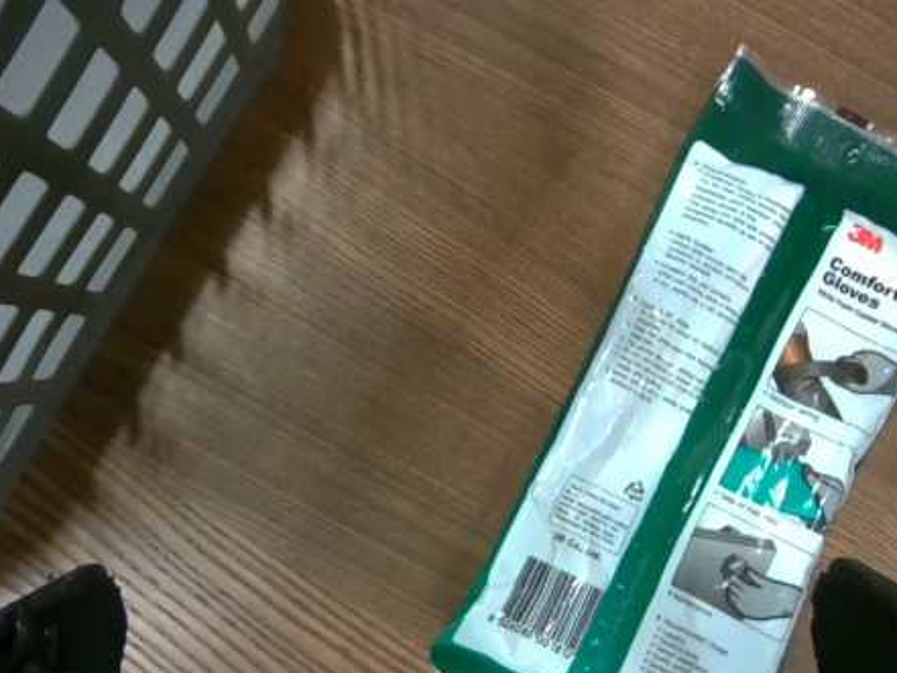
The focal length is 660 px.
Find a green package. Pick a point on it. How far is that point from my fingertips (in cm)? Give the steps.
Where the fingertips would meet: at (464, 601), depth ~ 9.5 cm
Green package: at (619, 631), depth ~ 27.0 cm
Forward = object depth - fingertip depth = 27.0 - 9.5 = 17.5 cm
Right of the fingertips ~ 6.2 cm
Down from the fingertips ~ 7.4 cm
Total distance = sqrt(forward**2 + right**2 + down**2) = sqrt(17.5**2 + 6.2**2 + 7.4**2) = 20.0 cm
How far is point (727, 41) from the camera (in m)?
0.30
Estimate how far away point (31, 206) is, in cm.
17.0
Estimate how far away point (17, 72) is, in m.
0.14
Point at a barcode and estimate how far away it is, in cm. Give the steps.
Position in the image: (552, 602)
Opposite edges: (513, 588), (588, 625)
Size in the image = sqrt((588 - 513)**2 + (625 - 588)**2) = 84 px
True size ~ 3.5 cm
Depth = focal length * true size / size in the image = 660 * 3.5 / 84 = 27.5 cm
